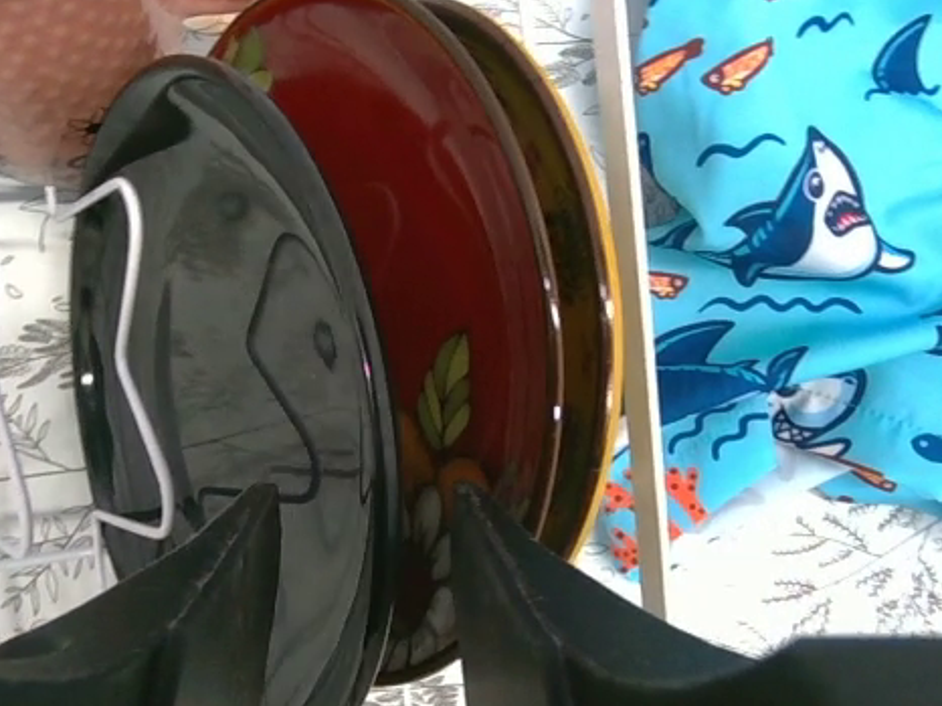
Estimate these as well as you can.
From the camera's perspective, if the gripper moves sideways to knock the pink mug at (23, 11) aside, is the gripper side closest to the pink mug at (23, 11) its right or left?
left
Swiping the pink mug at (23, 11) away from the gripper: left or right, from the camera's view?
left
